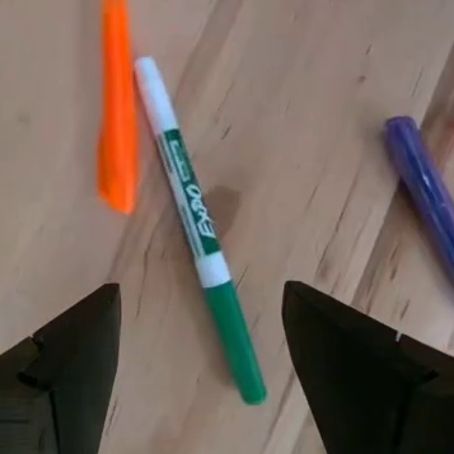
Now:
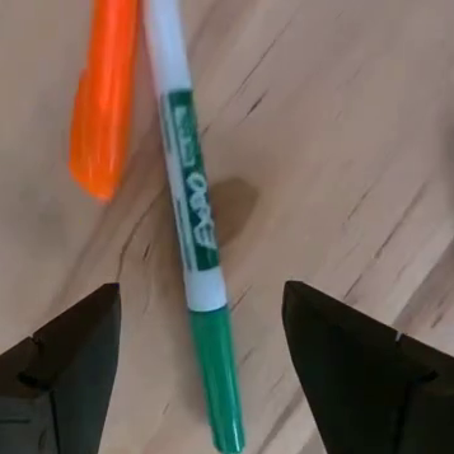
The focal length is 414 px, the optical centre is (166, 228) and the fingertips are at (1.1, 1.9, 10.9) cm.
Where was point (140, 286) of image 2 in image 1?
[163, 278]
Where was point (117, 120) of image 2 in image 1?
[130, 156]
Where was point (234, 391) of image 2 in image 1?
[250, 349]
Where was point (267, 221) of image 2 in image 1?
[250, 214]
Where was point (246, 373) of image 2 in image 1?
[258, 335]
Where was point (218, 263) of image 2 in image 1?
[219, 248]
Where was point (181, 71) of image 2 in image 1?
[170, 118]
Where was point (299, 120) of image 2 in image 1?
[258, 139]
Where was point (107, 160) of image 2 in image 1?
[126, 186]
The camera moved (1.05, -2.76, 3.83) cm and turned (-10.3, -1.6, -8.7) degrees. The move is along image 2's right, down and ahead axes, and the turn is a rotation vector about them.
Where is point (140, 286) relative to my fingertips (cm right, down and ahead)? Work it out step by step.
Same point in image 1: (163, 278)
Lens distortion: small
Corrected for the turn = (163, 278) rotated by (10.3, 1.6, 8.7) degrees = (173, 203)
Disparity in y = 203 - 286 = -83 px
Pixels from centre = 203 - 228 = -25 px
Depth = (focal length · move down - pixels from centre · move ahead) / disparity = (414 · (-2.76) - (-25) · 3.83) / (-83) = (-1142.64 - (-95.75)) / (-83) = -1046.89 / (-83) = 12.6 cm
Right of the camera = (x - centre x) · depth / focal length = (140 - 166) · 12.6 / 414 = -0.8 cm
Down from the camera = (y - centre y) · depth / focal length = (286 - 228) · 12.6 / 414 = 1.8 cm
Offset = (right, down, depth) - fingertips = (-0.8, 1.8, 12.6) - (1.1, 1.9, 10.9) = (-1.9, -0.1, 1.7) cm
Would the fingertips close on that exact spot? no
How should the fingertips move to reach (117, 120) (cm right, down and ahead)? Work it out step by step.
Same point in image 1: (130, 156)
Lens distortion: small
Corrected for the turn = (130, 156) rotated by (10.3, 1.6, 8.7) degrees = (158, 72)
Disparity in y = 72 - 120 = -48 px
Pixels from centre = 72 - 228 = -156 px
Depth = (focal length · move down - pixels from centre · move ahead) / disparity = (414 · (-2.76) - (-156) · 3.83) / (-48) = (-1142.64 - (-597.48)) / (-48) = -545.16 / (-48) = 11.4 cm
Right of the camera = (x - centre x) · depth / focal length = (117 - 166) · 11.4 / 414 = -1.3 cm
Down from the camera = (y - centre y) · depth / focal length = (120 - 228) · 11.4 / 414 = -3.0 cm
Offset = (right, down, depth) - fingertips = (-1.3, -3.0, 11.4) - (1.1, 1.9, 10.9) = (-2.4, -4.9, 0.5) cm
Would the fingertips close on that exact spot? no
